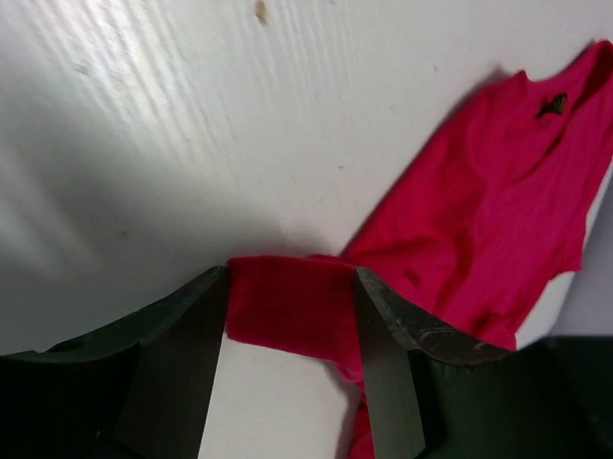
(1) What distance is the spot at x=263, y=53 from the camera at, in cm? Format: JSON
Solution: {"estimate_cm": 12.6}
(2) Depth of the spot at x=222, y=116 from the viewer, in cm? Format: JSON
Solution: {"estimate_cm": 12.6}
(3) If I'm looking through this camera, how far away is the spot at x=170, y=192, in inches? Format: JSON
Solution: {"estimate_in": 4.9}
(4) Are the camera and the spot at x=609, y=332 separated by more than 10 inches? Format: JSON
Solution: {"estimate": true}
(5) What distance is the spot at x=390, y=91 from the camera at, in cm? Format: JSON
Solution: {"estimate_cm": 17.4}
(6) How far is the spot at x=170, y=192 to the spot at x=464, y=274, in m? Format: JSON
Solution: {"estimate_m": 0.203}
